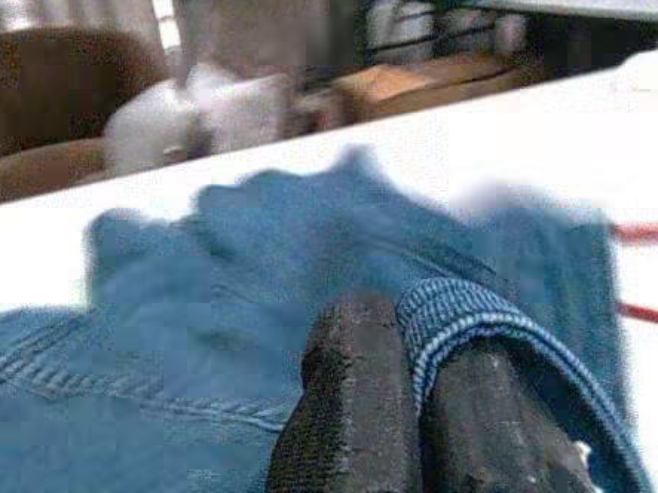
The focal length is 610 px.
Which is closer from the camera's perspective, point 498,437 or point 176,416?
point 498,437

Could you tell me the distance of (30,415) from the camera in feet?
0.638

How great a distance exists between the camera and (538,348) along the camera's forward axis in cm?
7.5

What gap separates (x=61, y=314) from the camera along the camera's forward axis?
0.834ft

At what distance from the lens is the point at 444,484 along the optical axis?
0.060 meters

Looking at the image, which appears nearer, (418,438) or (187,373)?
(418,438)

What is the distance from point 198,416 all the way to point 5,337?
0.102m

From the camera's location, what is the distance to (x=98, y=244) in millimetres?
319

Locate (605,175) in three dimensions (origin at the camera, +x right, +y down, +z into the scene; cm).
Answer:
(20.3, -5.1, 44.2)

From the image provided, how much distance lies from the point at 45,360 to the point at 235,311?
0.071 meters

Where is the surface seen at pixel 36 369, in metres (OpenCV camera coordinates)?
(-0.105, 0.044, 0.220)

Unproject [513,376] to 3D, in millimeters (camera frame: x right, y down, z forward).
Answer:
(21, 15, 68)

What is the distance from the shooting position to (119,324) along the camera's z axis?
24.3cm

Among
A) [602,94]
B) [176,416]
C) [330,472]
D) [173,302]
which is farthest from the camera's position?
[602,94]

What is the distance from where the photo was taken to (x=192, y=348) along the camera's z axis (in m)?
0.227

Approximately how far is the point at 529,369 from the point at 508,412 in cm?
1.5

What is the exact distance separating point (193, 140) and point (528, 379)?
116.1 centimetres

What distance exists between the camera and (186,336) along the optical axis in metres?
0.233

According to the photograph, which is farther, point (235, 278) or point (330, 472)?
point (235, 278)

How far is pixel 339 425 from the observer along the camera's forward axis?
0.060 m

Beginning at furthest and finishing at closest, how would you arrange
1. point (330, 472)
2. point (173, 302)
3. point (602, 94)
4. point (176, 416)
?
point (602, 94) → point (173, 302) → point (176, 416) → point (330, 472)

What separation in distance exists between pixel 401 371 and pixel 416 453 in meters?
0.011
